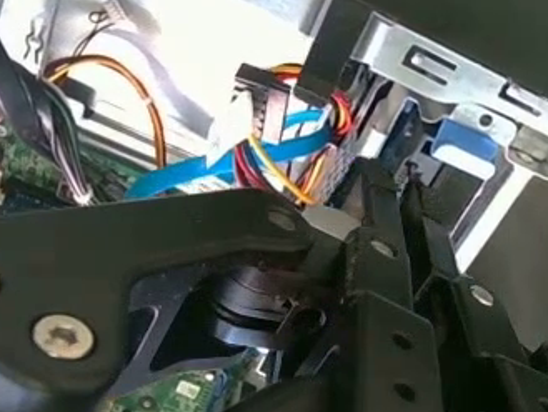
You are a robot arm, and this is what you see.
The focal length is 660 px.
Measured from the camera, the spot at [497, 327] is 0.116 meters away.
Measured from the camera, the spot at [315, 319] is 0.116 meters away.
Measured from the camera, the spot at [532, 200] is 0.298 meters away.
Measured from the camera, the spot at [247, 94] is 0.191 meters away.
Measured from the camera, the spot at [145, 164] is 0.355 meters away.
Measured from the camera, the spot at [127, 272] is 0.086 meters away.
